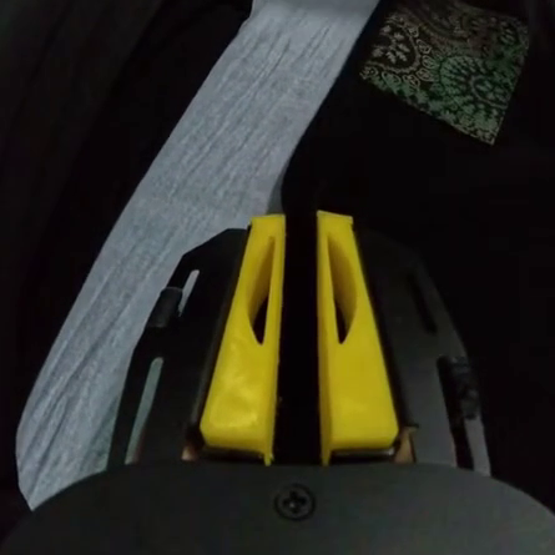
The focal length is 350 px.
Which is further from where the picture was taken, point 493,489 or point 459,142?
point 459,142

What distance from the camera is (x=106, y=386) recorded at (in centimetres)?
17.1

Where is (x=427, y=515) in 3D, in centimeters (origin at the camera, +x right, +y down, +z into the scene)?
(2.3, 3.9, 4.7)

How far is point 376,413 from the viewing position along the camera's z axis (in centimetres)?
6.8

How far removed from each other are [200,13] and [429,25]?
0.622ft

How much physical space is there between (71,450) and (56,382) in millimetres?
38

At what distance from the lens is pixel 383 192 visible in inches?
7.62

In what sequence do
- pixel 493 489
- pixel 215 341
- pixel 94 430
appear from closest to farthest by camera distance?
pixel 493 489
pixel 215 341
pixel 94 430

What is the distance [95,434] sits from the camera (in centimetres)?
16.4

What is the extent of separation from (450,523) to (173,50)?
0.893 ft

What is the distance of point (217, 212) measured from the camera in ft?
0.64

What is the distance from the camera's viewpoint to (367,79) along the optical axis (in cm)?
21.4

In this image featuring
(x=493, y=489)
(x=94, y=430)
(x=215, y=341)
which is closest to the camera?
(x=493, y=489)

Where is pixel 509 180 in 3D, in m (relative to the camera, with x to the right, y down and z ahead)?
(0.152, -0.060, 0.192)

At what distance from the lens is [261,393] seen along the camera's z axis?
0.07m

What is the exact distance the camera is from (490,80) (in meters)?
0.21

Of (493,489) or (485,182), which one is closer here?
(493,489)

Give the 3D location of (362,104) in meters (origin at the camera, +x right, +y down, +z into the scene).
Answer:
(0.056, -0.114, 0.210)

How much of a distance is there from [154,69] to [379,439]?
23.9 cm

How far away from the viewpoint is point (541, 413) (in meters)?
0.16

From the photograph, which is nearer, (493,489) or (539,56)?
(493,489)

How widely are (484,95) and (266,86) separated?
164 mm

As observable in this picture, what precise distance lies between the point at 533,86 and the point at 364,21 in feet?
0.50
